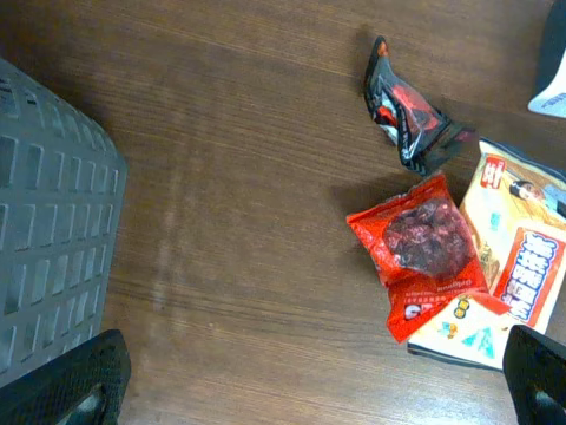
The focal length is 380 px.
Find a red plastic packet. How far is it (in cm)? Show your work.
Position in the image: (410, 230)
Edges: (391, 200), (442, 308)
Span in the image = √((442 − 391)² + (308 − 200)²) = 119 px
Actual span ≈ 11.3 cm
Depth = focal length × actual span ÷ span in the image = 380 × 11.3 ÷ 119 = 36.1 cm
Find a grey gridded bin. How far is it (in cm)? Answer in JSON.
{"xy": [33, 167], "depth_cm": 22.2}
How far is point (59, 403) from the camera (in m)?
0.07
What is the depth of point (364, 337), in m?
0.39
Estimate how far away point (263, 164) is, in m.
0.39
